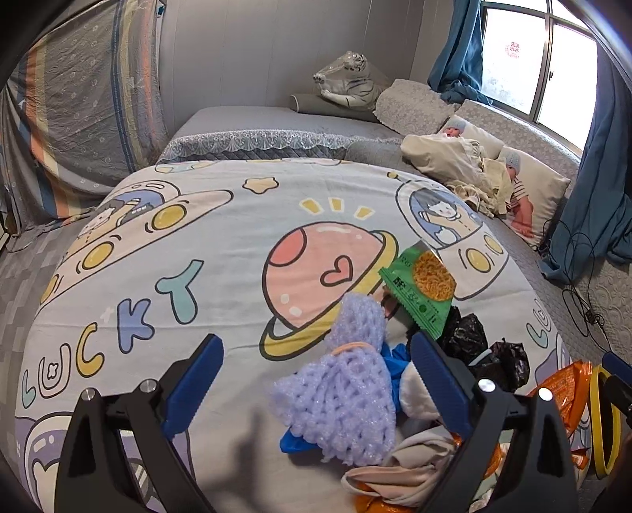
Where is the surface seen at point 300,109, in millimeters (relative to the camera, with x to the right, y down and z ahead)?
(-117, -1206, 1562)

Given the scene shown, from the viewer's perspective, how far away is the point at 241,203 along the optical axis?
304mm

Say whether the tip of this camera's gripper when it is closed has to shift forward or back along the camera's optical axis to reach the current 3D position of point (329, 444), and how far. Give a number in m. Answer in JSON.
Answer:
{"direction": "back", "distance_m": 0.035}

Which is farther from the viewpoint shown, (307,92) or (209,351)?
(307,92)

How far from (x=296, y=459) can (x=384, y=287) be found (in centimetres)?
16.5

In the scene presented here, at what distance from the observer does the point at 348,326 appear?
0.512ft

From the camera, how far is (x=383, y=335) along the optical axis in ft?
0.528

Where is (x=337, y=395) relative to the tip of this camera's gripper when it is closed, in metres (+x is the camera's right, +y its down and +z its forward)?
(0.011, 0.029, -0.021)

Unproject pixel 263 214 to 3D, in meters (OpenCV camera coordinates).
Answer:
(-0.065, -0.067, 0.292)

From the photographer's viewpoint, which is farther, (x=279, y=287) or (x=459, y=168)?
(x=459, y=168)

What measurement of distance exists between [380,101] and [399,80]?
0.983ft

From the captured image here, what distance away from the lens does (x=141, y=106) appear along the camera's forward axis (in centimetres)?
96.6

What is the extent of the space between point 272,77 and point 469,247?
6.741 feet

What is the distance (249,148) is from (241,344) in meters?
1.111

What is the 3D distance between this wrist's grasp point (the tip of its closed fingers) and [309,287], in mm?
96

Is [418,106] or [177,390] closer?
[177,390]

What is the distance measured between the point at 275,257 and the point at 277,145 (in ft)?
3.383

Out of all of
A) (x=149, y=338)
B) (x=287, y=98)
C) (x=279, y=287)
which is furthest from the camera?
(x=287, y=98)

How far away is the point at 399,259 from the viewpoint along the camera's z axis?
0.210 meters

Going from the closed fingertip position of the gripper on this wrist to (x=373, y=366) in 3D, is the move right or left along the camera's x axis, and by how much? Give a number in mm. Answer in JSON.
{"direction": "right", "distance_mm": 33}

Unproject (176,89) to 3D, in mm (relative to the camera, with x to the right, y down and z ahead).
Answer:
(-1126, -1440, 1308)

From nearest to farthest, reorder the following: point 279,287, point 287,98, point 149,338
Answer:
point 149,338 → point 279,287 → point 287,98

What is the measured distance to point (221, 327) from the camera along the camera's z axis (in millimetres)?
181

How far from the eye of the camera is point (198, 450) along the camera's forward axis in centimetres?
11.0

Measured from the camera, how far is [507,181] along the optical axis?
751 millimetres

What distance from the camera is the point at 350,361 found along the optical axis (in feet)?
0.431

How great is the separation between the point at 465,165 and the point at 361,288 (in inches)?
35.47
